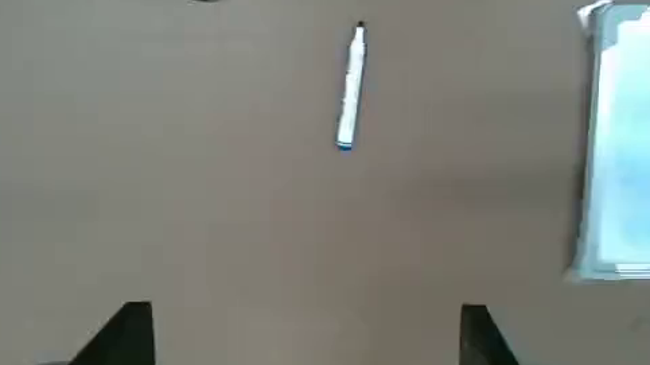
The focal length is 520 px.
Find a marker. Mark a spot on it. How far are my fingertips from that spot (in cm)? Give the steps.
Where the fingertips would meet: pixel (309, 311), depth ~ 15.6 cm
Marker: pixel (349, 88), depth ~ 55.7 cm
Ahead = object depth - fingertip depth = 55.7 - 15.6 = 40.1 cm
Right of the fingertips ~ 2.1 cm
Down from the fingertips ~ -10.8 cm
Distance = sqrt(ahead**2 + right**2 + down**2) = sqrt(40.1**2 + 2.1**2 + (-10.8)**2) = 41.6 cm
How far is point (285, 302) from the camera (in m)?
0.605
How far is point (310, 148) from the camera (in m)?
0.576
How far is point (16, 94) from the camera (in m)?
0.580
